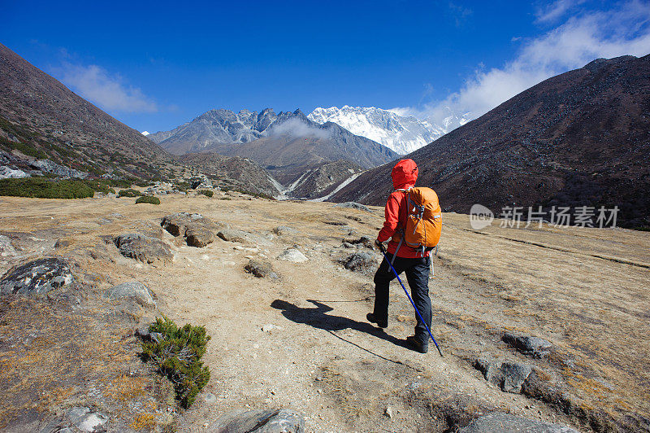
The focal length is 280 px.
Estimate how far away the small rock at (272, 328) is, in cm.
502.3
